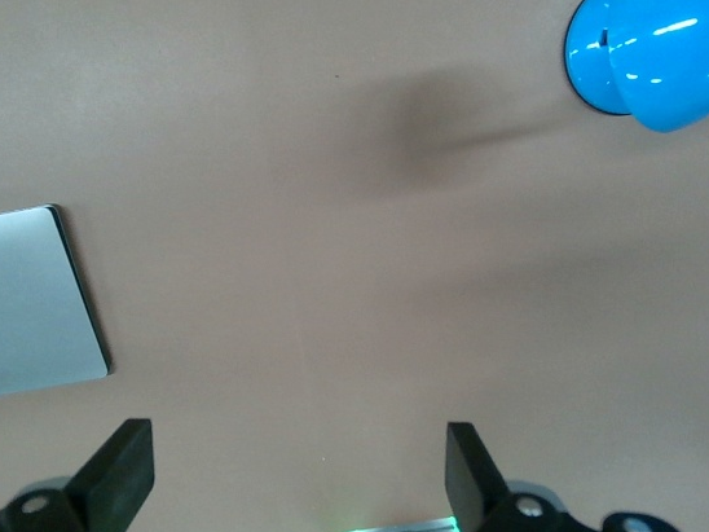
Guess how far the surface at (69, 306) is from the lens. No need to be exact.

22 inches

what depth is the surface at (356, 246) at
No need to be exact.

23 inches

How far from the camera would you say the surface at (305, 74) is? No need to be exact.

20 inches

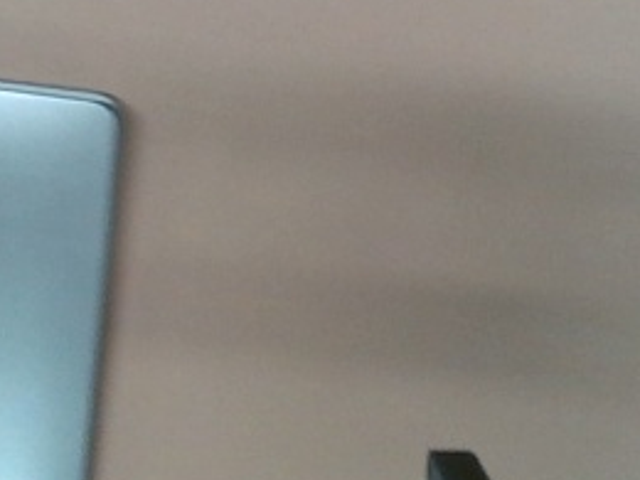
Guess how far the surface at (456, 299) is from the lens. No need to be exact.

17 inches

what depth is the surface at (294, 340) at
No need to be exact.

17 inches

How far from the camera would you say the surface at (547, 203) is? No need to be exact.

16 inches

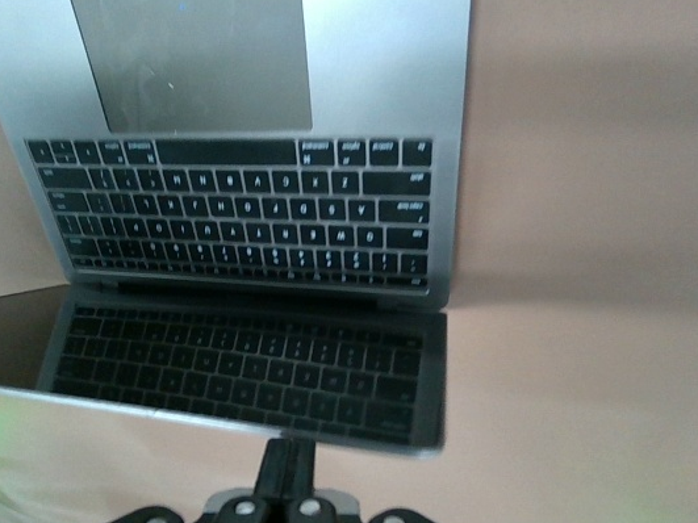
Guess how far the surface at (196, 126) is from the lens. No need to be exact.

12 inches

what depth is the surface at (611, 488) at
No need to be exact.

16 inches

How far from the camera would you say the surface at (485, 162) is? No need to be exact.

12 inches

